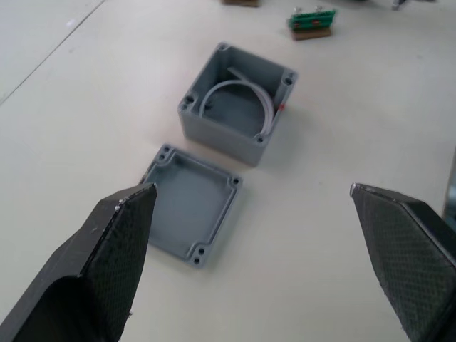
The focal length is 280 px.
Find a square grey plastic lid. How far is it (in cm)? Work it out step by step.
Location: (197, 192)
Endpoints: (160, 249), (201, 160)
Size in the image = sqrt((201 - 160)^2 + (249 - 160)^2) = 98 px
Real size ≈ 7.4 cm
Distance from the camera = focal length * real size / size in the image = 280 * 7.4 / 98 = 21.1 cm
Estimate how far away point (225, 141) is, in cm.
22.1
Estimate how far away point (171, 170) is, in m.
0.227
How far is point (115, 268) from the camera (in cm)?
6.6
